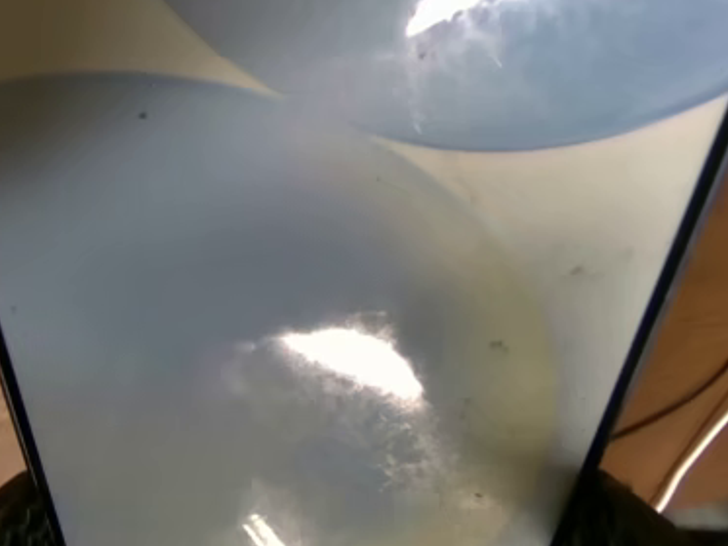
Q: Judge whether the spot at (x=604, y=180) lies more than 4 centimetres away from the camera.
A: yes
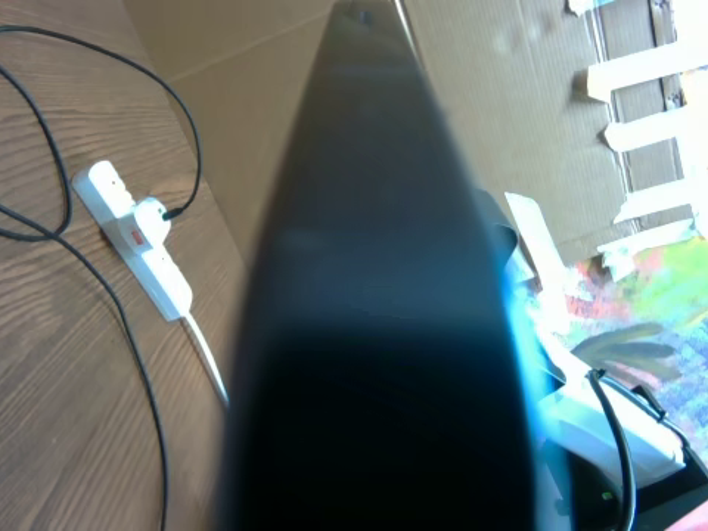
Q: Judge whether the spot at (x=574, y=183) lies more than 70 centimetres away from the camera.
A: yes
